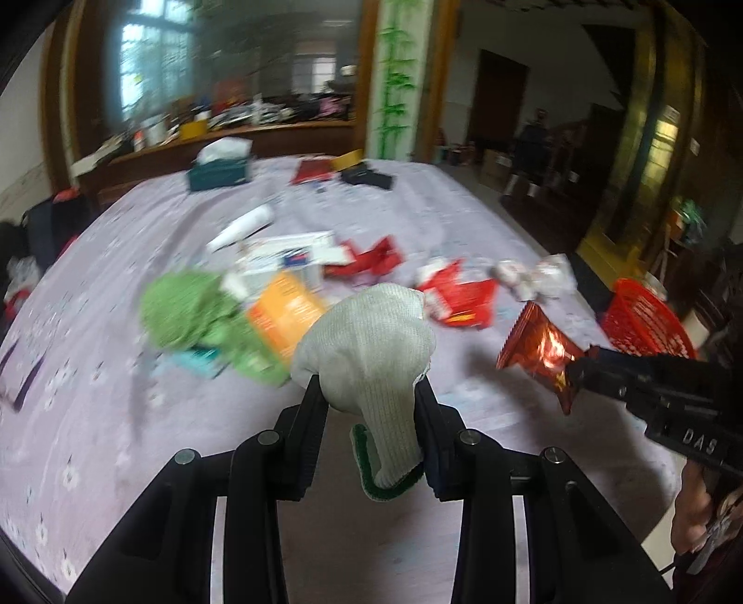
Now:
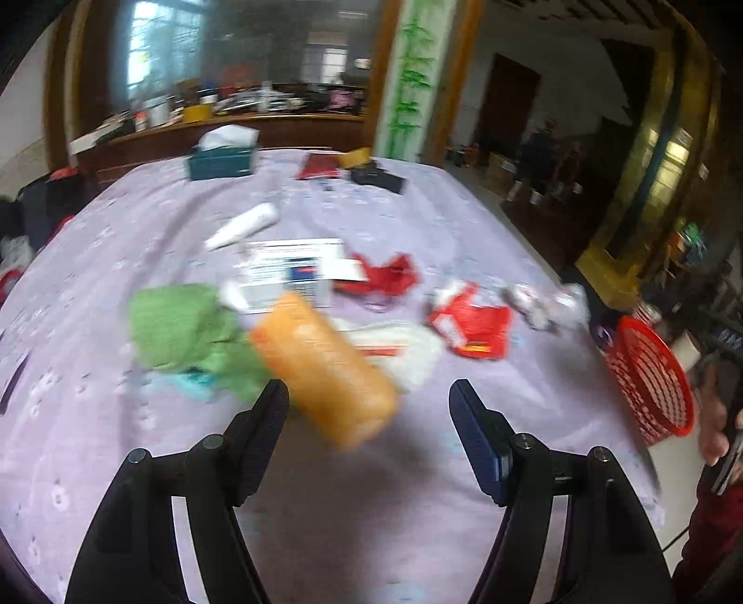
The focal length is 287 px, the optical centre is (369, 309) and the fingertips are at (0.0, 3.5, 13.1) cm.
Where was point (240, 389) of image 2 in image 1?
[241, 362]
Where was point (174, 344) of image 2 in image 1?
[179, 322]
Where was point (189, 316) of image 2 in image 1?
[192, 298]
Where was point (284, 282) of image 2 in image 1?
[279, 269]
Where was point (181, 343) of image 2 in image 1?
[185, 321]
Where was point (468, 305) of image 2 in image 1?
[454, 281]
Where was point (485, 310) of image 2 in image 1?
[470, 285]
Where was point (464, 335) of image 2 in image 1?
[449, 307]
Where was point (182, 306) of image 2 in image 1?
[186, 289]
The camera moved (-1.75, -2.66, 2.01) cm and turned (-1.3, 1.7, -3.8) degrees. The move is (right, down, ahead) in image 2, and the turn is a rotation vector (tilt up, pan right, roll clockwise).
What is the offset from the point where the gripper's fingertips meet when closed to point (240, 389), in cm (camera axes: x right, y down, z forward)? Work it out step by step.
Same point in image 1: (241, 362)
Lens distortion: too large to triangulate
Estimated depth ≈ 18.0 cm
Right of the camera ≈ -9.0 cm
Down from the camera ≈ 5.6 cm
Offset = (right, down, depth) - fingertips = (-9.0, 5.6, 18.0) - (0.0, 3.5, 13.1) = (-9.0, 2.1, 4.9) cm
Between the fingers? no
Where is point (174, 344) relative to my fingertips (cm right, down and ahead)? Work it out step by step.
Same point in image 1: (179, 322)
Lens distortion: too large to triangulate
Estimated depth ≈ 14.9 cm
Right of the camera ≈ -12.3 cm
Down from the camera ≈ 2.2 cm
Offset = (right, down, depth) - fingertips = (-12.3, 2.2, 14.9) - (0.0, 3.5, 13.1) = (-12.3, -1.3, 1.8) cm
Between the fingers? no
